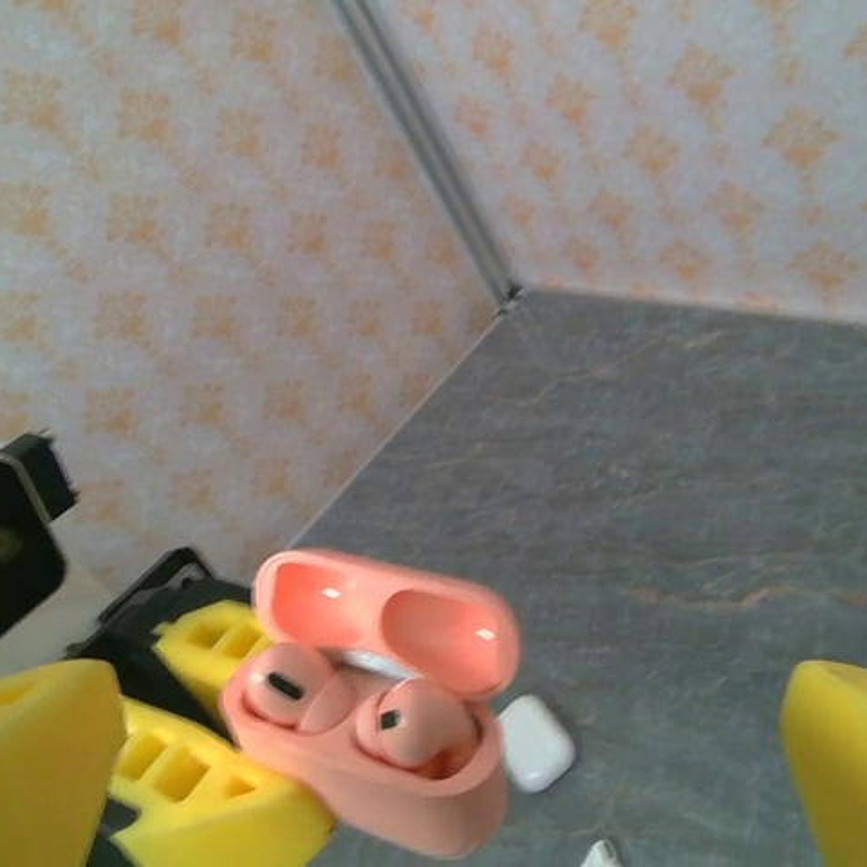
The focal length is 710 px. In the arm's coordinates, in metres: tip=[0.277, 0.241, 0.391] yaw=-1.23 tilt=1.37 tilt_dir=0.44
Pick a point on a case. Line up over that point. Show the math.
Case: pixel (445, 627)
Where the gripper would land: below the picture
Offset right in the picture ≈ -0.017 m
Offset up in the picture ≈ 0.036 m
Picture right, in the arm's axes = (cos(yaw), sin(yaw)) = (cos(-1.23), sin(-1.23)) = (0.334, -0.942)
Picture up, in the arm's axes = (-sin(yaw), cos(yaw)) = (0.942, 0.334)
Move = offset right · picture right + offset up · picture up = -0.017 · (0.334, -0.942) + 0.036 · (0.942, 0.334) = (0.028, 0.028) m
Target = tip + move = (0.277, 0.241) + (0.028, 0.028) = (0.305, 0.269) m
Distance to move = √(0.028² + 0.028²) = 0.040 m
Lined up already (within 0.02 m)? 0.040 ≥ 0.02, so no
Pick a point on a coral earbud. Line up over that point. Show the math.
Coral earbud: pixel (295, 690)
Where the gripper would land: below the picture
Offset right in the picture ≈ -0.045 m
Offset up in the picture ≈ 0.025 m
Picture right, in the arm's axes = (cos(yaw), sin(yaw)) = (cos(-1.23), sin(-1.23)) = (0.334, -0.942)
Picture up, in the arm's axes = (-sin(yaw), cos(yaw)) = (0.942, 0.334)
Move = offset right · picture right + offset up · picture up = -0.045 · (0.334, -0.942) + 0.025 · (0.942, 0.334) = (0.009, 0.051) m
Target = tip + move = (0.277, 0.241) + (0.009, 0.051) = (0.286, 0.292) m
Distance to move = √(0.009² + 0.051²) = 0.052 m
Lined up already (within 0.02 m)? 0.052 ≥ 0.02, so no
